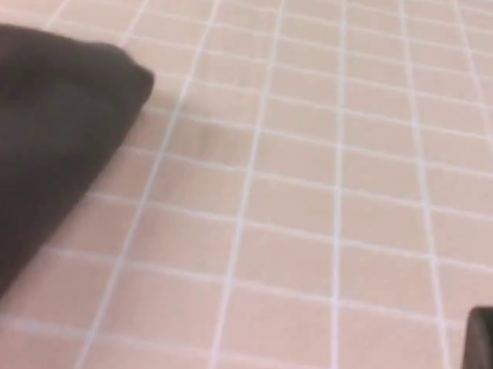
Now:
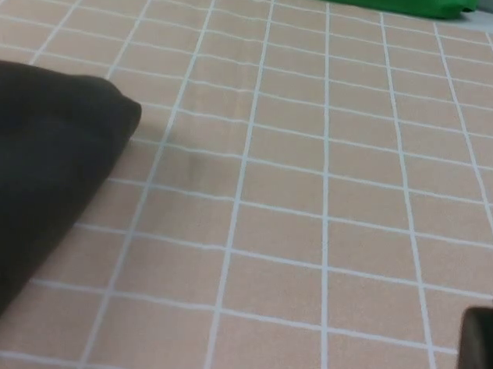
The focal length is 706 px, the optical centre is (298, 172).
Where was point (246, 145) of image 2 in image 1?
[259, 116]
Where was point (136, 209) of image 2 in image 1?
[149, 178]
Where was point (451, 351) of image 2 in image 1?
[463, 325]
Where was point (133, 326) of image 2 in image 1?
[145, 295]
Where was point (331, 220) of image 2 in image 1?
[344, 192]
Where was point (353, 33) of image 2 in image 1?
[370, 3]
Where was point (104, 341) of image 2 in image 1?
[116, 309]
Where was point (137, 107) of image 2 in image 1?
[151, 75]
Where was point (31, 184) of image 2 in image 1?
[43, 152]
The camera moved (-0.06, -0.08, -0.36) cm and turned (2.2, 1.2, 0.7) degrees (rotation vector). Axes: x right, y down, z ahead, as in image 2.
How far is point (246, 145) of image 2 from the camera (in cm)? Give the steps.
In image 1: (259, 116)
Lens distortion: small
With the camera's turn undone = (259, 116) rotated by (-2.2, -1.2, -0.7) degrees = (244, 144)
Disparity in x = 244 - 246 = -2 px, too small to triangulate
Depth by eye ≈ 42.9 cm
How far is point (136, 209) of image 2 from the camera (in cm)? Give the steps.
In image 1: (149, 178)
Lens distortion: small
With the camera's turn undone = (149, 178) rotated by (-2.2, -1.2, -0.7) degrees = (134, 207)
Disparity in x = 134 - 136 = -2 px, too small to triangulate
Depth by eye ≈ 36.2 cm
